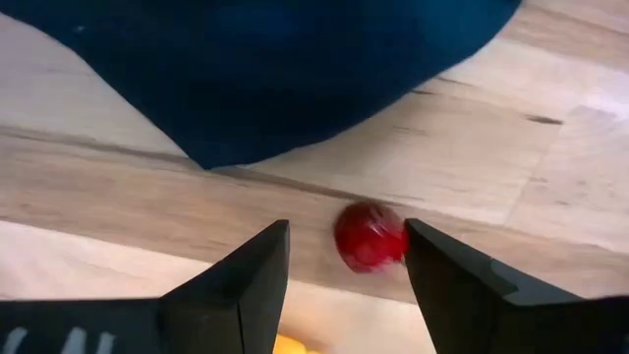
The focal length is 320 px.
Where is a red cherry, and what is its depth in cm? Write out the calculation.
Pixel: (370, 234)
Opposite edges: (359, 203), (381, 268)
Apparent size = √((381 - 359)² + (268 - 203)²) = 69 px
Real size ≈ 2.3 cm
Depth = focal length × real size / apparent size = 320 × 2.3 / 69 = 10.7 cm
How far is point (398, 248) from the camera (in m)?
0.102
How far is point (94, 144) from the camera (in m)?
0.102
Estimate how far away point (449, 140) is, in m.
0.097
